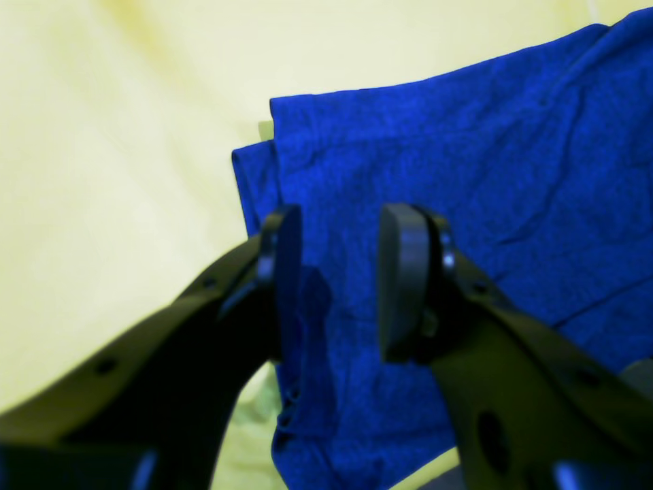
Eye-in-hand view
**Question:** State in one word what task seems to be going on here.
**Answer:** Folding

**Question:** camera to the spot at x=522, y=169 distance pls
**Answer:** About 20.1 cm

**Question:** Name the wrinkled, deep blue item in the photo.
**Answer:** A piece of fabric

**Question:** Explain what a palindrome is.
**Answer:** A palindrome is a word or phrase that reads the same forwards and backwards, such as "level".

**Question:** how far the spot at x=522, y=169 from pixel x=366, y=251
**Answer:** About 10.5 cm

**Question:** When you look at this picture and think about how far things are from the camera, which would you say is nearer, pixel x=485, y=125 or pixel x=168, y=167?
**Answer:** Pixel x=168, y=167

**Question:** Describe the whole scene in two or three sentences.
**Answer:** A wrinkled, deep blue piece of fabric lies partly folded over a smooth, pale yellow surface. Two dark gripper fingers, out of focus, reach in from the bottom of the view. Small grey patches show near the lower right.

